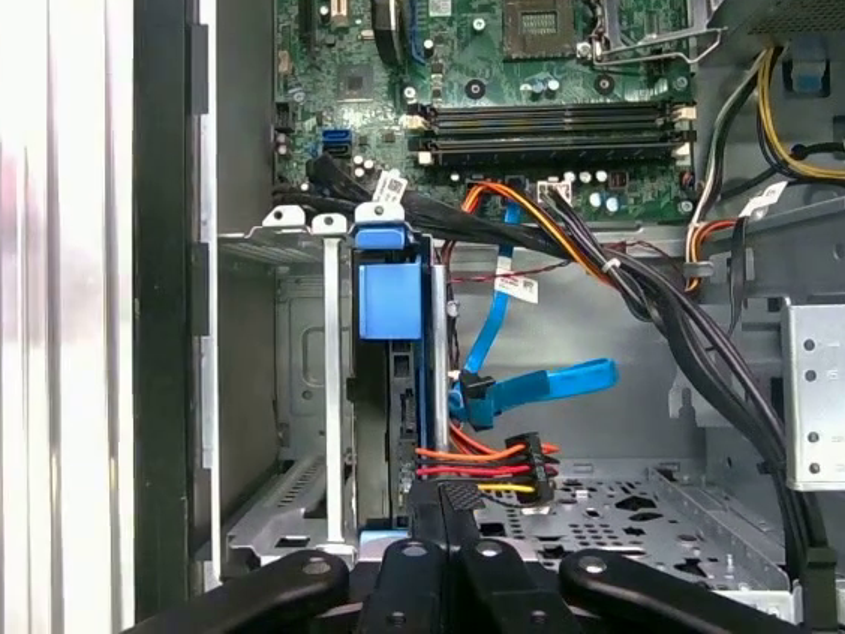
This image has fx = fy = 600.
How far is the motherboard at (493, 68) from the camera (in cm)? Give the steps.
Real size ~ 24.1 cm
Opposite edges: (276, 68), (691, 68)
Size in the image = 691 - 276 = 415 px
Depth = focal length * real size / size in the image = 600 * 24.1 / 415 = 34.8 cm
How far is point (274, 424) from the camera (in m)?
0.347
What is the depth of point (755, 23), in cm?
29.9
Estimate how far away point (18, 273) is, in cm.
38.4
